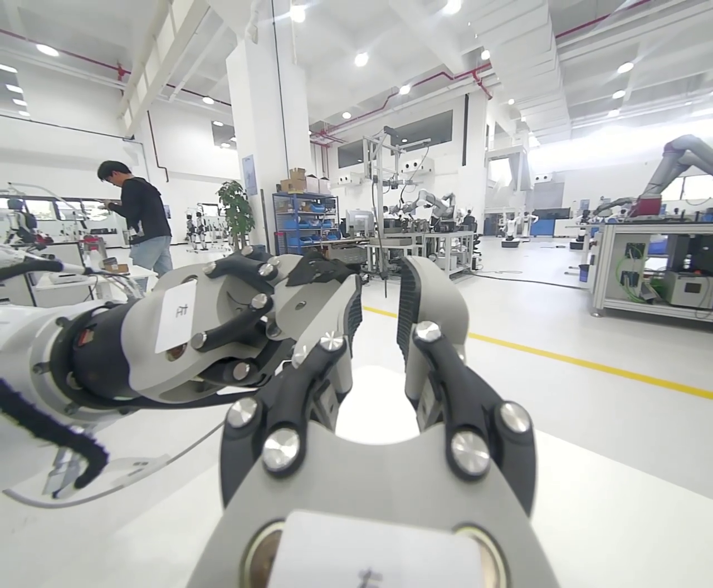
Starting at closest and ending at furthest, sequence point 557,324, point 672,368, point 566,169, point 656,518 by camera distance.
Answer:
point 656,518
point 672,368
point 557,324
point 566,169

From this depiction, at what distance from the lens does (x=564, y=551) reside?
0.25 m

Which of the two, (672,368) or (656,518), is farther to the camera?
(672,368)

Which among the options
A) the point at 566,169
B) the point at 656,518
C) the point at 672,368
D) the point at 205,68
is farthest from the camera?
the point at 566,169

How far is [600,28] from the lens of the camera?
3.94 metres

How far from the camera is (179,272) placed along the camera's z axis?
0.520 ft

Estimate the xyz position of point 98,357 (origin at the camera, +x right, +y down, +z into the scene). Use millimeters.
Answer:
(-150, 44, 133)

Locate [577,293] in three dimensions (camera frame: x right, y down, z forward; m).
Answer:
(2.585, 0.235, 3.212)

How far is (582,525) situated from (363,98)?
6942mm

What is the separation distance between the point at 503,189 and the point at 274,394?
24.118ft

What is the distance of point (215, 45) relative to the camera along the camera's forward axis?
419.8cm

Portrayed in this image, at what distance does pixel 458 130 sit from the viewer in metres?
6.08

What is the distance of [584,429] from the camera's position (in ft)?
3.98

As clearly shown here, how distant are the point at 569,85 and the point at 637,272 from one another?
16.063ft

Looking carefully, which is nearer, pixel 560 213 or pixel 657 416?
pixel 657 416

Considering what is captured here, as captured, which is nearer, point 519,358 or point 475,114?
point 519,358

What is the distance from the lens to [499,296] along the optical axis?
10.537 ft

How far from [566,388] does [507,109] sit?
6989 mm

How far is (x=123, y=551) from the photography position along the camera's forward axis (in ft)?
0.83

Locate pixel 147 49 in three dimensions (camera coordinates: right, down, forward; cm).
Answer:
(-395.8, -388.6, 425.2)

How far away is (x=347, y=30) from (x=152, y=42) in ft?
10.72

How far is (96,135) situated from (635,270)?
29.348 ft

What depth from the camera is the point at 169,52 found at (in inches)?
156.64
